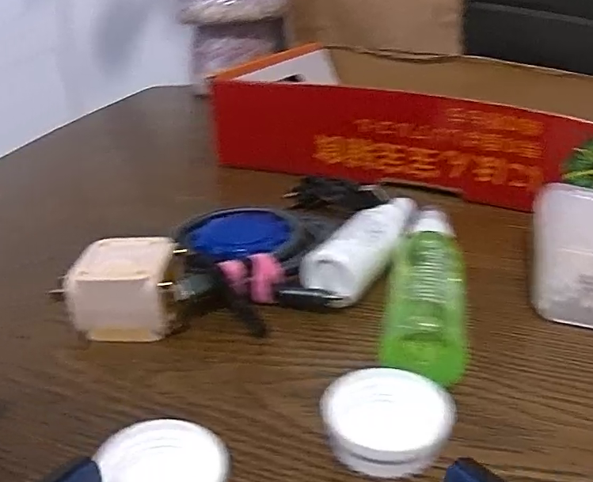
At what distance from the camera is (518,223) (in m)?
0.357

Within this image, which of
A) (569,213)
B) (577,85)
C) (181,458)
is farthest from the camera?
(577,85)

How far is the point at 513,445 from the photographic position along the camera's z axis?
0.626 ft

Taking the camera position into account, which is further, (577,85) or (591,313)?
(577,85)

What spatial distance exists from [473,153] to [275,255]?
16.6 centimetres

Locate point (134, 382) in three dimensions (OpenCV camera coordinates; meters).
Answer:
(-0.065, 0.056, 0.227)

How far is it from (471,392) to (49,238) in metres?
0.274

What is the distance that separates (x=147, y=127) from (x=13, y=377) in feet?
1.343

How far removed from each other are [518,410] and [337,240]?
114 mm

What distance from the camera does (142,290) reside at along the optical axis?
0.787 feet

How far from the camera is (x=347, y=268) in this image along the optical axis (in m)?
0.261

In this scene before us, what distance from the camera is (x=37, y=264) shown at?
32.5 cm

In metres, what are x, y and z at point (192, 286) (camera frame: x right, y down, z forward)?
(-0.046, 0.020, 0.258)

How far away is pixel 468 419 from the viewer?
205mm

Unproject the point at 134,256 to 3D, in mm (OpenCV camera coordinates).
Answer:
(-72, 6, 255)

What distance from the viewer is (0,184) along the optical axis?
0.468 m

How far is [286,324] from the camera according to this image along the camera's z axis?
0.857 feet

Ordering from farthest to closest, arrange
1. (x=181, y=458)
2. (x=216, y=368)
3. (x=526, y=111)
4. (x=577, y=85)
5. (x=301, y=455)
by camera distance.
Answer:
(x=577, y=85) > (x=526, y=111) > (x=216, y=368) > (x=301, y=455) > (x=181, y=458)

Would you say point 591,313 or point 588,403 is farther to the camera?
point 591,313

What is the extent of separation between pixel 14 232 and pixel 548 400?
34.1 centimetres

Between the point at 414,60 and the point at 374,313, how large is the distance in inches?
15.42

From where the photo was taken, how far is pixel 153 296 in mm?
241

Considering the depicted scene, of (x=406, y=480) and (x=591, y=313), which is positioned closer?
(x=406, y=480)
